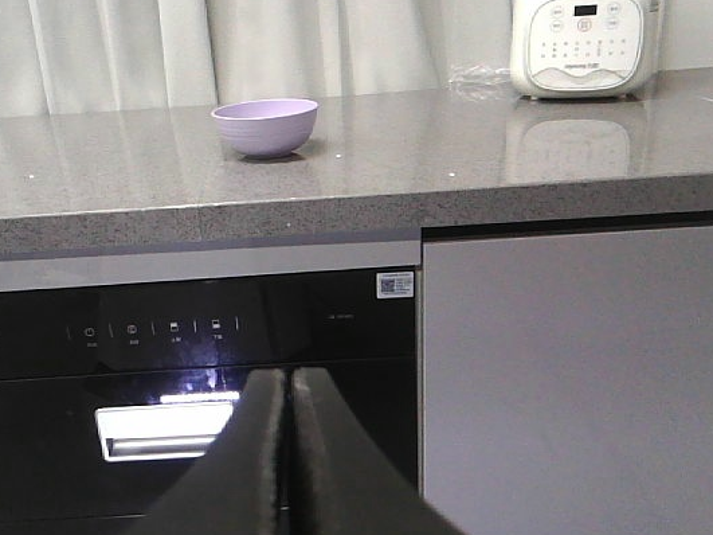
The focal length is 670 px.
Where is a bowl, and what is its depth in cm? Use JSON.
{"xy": [263, 125], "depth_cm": 76.9}
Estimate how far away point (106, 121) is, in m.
1.154
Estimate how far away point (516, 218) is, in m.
0.658
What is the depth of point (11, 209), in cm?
70.0
